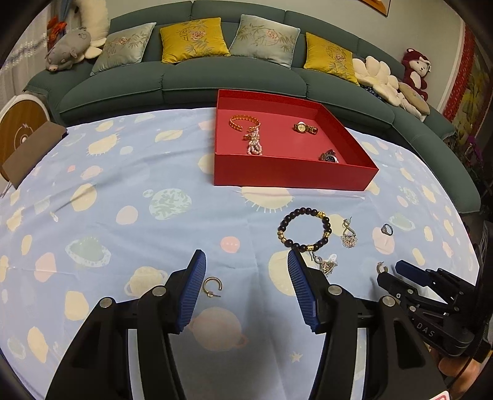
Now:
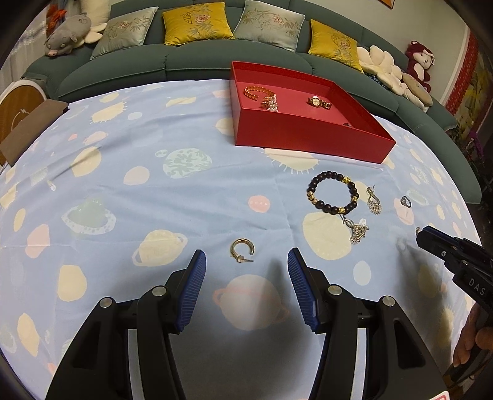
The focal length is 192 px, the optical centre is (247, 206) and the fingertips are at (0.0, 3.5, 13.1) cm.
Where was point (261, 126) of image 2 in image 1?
[237, 168]
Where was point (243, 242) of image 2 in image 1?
[213, 279]
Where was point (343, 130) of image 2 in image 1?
[320, 165]
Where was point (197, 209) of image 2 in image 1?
[177, 249]
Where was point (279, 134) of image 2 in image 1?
[255, 173]
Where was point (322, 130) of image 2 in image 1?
[297, 168]
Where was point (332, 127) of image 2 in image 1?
[309, 164]
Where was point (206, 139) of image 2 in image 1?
[188, 179]
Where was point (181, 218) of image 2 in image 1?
[163, 257]
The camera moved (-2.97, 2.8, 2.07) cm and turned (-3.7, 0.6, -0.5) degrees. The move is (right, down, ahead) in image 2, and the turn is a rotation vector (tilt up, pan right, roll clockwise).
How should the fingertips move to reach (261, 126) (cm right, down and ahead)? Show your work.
Same point in image 1: (237, 168)
Lens distortion: too large to triangulate
Depth ~ 18.9 cm
Right of the camera ~ 1.5 cm
Down from the camera ~ -8.5 cm
From the fingertips = (right, down, depth) - fingertips = (1.5, -8.5, 18.9) - (0.0, 3.5, 13.1) = (1.5, -12.0, 5.8) cm
Between the fingers? no
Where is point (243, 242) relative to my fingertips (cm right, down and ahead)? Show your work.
Same point in image 1: (213, 279)
Lens distortion: small
Corrected for the turn = (213, 279) rotated by (3.7, -0.6, 0.5) degrees = (211, 265)
Disparity in x = 211 - 243 = -32 px
Pixels from centre = 211 - 247 = -36 px
Depth = (focal length * move right - pixels from centre * move ahead) / disparity = (192 * (-2.97) - (-36) * 2.07) / (-32) = (-570.24 - (-74.52)) / (-32) = -495.72 / (-32) = 15.5 cm
Right of the camera = (x - centre x) * depth / focal length = (243 - 247) * 15.5 / 192 = -0.3 cm
Down from the camera = (y - centre y) * depth / focal length = (242 - 206) * 15.5 / 192 = 2.9 cm
From the fingertips = (right, down, depth) - fingertips = (-0.3, 2.9, 15.5) - (0.0, 3.5, 13.1) = (-0.3, -0.6, 2.4) cm
Between the fingers? no
